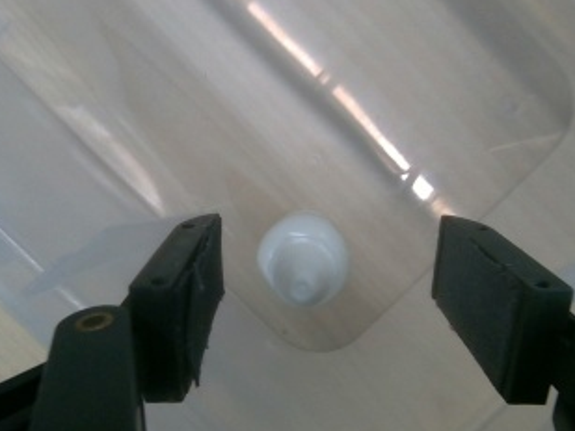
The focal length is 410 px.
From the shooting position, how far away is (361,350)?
188 mm

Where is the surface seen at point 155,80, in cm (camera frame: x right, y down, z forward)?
(-5.9, -6.0, 18.1)

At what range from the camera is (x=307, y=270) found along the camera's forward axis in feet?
0.606

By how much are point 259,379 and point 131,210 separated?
0.099 m

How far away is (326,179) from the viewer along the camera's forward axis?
0.597 feet

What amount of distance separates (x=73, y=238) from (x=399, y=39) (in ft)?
0.568

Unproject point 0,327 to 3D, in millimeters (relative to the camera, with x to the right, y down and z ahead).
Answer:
(-137, 54, 193)

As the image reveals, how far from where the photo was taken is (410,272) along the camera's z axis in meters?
0.184

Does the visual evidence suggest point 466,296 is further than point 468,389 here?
No

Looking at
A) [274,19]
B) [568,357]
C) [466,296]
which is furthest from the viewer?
[274,19]

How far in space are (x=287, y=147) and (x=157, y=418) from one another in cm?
14.3

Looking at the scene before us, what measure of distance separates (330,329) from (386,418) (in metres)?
0.051

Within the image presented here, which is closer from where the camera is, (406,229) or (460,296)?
(460,296)

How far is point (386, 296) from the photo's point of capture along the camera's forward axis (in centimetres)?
18.6

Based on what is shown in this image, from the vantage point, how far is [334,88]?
179 mm

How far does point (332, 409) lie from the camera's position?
19.1 cm

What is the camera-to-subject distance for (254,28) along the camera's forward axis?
178mm
